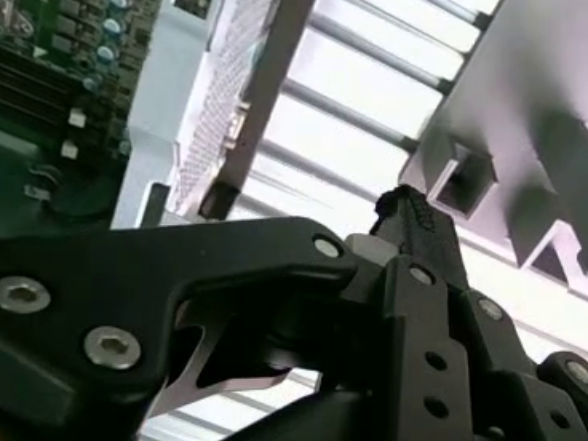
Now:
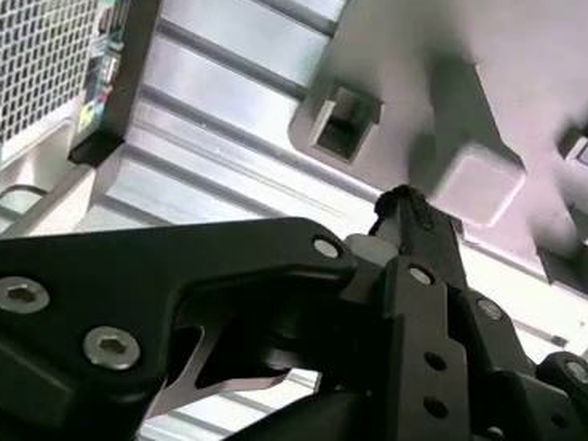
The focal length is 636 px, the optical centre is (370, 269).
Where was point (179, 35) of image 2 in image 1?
[302, 94]
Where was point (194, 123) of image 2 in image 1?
[304, 173]
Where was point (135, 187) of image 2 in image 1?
hidden
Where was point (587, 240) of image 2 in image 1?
out of view
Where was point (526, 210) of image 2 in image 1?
out of view
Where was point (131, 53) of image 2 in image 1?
[256, 111]
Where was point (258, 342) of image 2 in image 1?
on the gripper
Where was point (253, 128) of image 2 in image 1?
[362, 178]
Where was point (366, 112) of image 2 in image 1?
[477, 166]
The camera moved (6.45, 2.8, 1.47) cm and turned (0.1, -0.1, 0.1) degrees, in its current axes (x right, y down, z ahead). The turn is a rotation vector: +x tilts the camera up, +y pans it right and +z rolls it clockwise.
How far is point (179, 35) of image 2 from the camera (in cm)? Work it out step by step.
Same point in image 1: (302, 94)
Lens distortion: small
With the camera's turn undone = (302, 94) rotated by (-0.1, 0.1, -0.1) degrees = (303, 95)
Shift in x = 303 − 179 = 124 px
Pixels from centre = 303 − 370 = -67 px
Depth = (focal length × move right − pixels from centre × move ahead) ÷ shift = (636 × 6.45 − (-67) × 1.47) ÷ 124 = (4102.2 − (-98.49)) ÷ 124 = 4200.69 ÷ 124 = 33.9 cm
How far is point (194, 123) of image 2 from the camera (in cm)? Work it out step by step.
Same point in image 1: (304, 173)
Lens distortion: small
With the camera's turn undone = (304, 173) rotated by (-0.1, 0.1, -0.1) degrees = (305, 174)
Shift in x = 305 − 194 = 111 px
Pixels from centre = 305 − 370 = -65 px
Depth = (focal length × move right − pixels from centre × move ahead) ÷ shift = (636 × 6.45 − (-65) × 1.47) ÷ 111 = (4102.2 − (-95.55)) ÷ 111 = 4197.75 ÷ 111 = 37.8 cm
